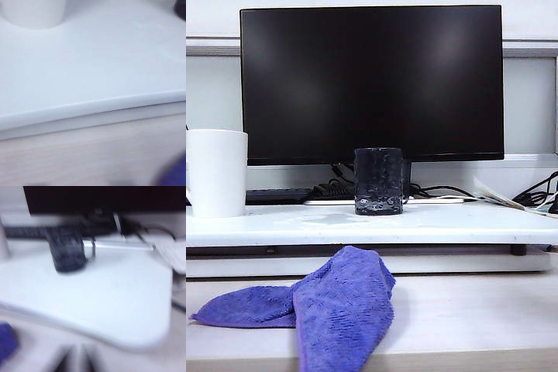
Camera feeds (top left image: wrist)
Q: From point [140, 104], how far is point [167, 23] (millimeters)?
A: 165mm
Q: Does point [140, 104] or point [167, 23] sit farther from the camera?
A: point [167, 23]
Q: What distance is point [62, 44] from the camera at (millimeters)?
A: 291mm
